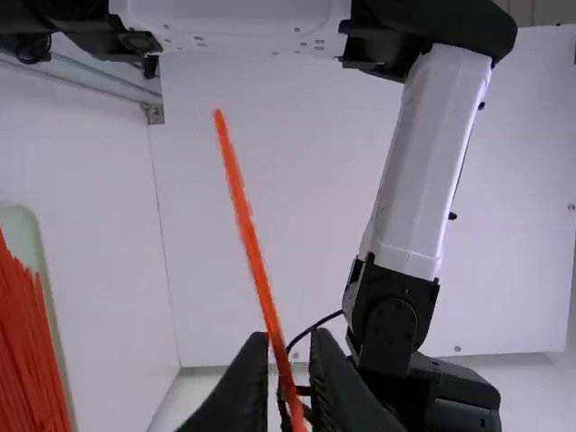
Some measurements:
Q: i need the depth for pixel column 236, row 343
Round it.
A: Looks like 0.91 m.
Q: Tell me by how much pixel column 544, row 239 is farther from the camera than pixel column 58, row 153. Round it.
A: Pixel column 544, row 239 is farther by 0.34 m.
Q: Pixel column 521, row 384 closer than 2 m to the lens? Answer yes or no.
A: Yes
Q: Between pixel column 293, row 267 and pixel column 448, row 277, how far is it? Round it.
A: Somewhere around 0.37 m.
